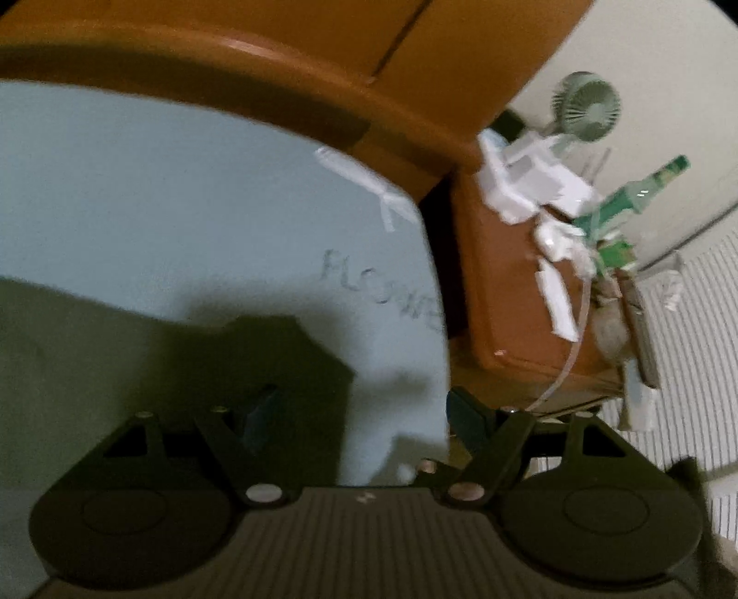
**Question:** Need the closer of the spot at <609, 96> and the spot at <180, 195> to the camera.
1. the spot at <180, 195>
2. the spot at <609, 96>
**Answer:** 1.

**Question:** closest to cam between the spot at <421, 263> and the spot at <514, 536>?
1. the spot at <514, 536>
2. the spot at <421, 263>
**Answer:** 1.

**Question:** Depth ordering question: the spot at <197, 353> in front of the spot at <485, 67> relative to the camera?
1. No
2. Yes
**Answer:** 2.

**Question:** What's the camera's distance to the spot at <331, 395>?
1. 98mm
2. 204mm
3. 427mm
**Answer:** 2.

